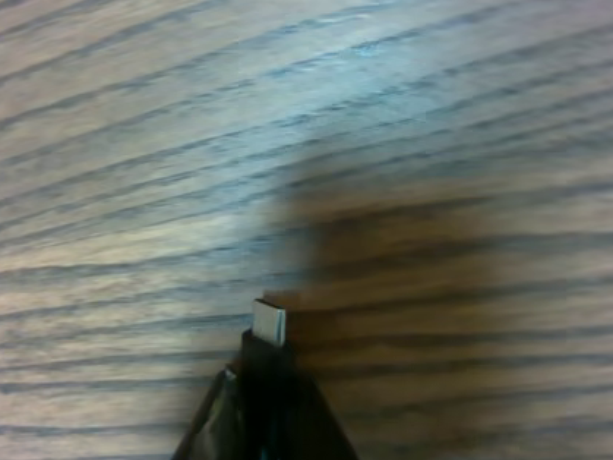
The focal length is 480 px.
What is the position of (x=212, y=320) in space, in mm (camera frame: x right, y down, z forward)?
(-20, 19, 99)

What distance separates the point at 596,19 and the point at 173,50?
0.081 meters

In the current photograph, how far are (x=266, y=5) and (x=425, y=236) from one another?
5.5 centimetres

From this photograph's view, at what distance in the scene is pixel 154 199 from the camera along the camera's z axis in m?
0.099

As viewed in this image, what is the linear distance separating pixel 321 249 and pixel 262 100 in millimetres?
32

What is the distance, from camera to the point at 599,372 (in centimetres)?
9.3

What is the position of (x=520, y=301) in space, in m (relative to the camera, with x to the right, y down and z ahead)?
(0.041, 0.014, 0.093)

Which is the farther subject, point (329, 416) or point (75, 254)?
point (75, 254)

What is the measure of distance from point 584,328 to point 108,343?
9.7 cm

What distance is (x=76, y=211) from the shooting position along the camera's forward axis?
10.0cm

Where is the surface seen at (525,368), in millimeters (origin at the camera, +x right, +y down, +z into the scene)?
(42, 27, 94)

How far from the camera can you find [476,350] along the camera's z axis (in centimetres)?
9.5

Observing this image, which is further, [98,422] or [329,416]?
[98,422]

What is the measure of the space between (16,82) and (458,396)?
114 millimetres

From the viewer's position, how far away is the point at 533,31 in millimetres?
90

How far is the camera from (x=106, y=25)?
3.82 inches

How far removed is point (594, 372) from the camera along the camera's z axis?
0.306ft

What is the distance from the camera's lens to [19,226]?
0.102 m

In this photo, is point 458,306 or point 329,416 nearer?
point 329,416

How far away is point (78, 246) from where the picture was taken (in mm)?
101

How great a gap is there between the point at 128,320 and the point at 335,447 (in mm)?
57
